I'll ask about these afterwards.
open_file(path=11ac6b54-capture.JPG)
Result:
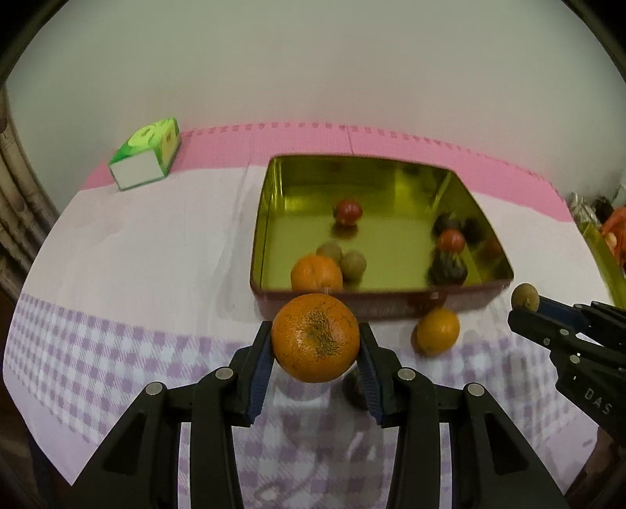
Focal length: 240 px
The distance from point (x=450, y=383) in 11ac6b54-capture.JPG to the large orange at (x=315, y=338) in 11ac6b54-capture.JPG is 5.9 in.
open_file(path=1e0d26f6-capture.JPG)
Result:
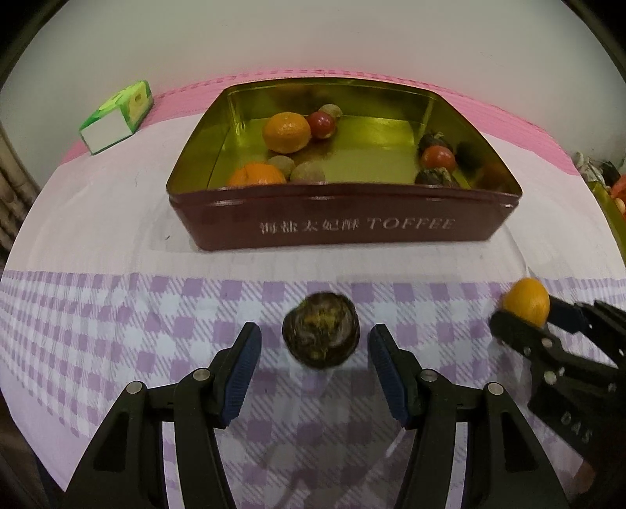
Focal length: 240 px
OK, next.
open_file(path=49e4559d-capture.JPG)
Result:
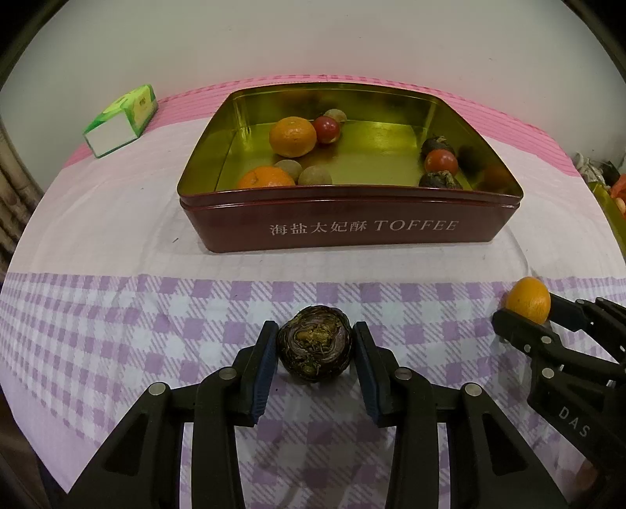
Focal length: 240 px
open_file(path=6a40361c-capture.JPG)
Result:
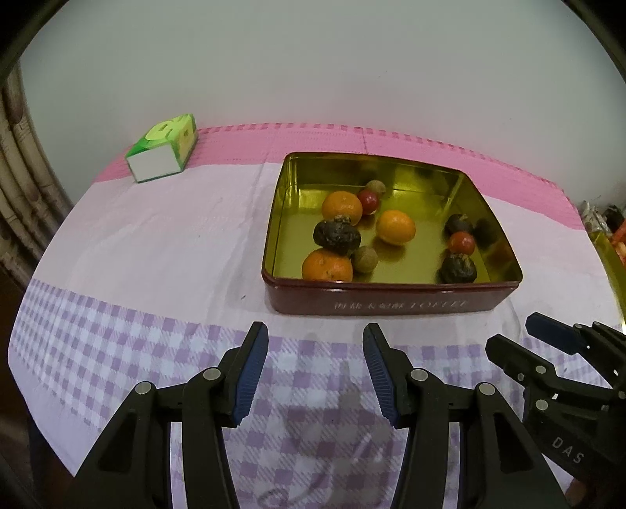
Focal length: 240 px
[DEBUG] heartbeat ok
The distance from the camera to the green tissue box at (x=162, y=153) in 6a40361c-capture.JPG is 11.4 in.
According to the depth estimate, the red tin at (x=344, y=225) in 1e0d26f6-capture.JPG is 5.3 in from the camera.
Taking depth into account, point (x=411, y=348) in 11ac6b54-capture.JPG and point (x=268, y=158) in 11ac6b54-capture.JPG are 12.3 in apart.
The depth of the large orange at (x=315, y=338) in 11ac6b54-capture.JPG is 3.8 in.
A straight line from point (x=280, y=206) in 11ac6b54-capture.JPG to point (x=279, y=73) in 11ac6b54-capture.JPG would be 11.0 in long.
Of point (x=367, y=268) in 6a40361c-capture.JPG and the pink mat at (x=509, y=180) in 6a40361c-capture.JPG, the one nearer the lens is point (x=367, y=268) in 6a40361c-capture.JPG.
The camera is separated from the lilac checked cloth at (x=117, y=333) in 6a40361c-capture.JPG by 6.8 in.
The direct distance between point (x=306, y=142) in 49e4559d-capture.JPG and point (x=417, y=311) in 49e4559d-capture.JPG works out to 6.2 in.
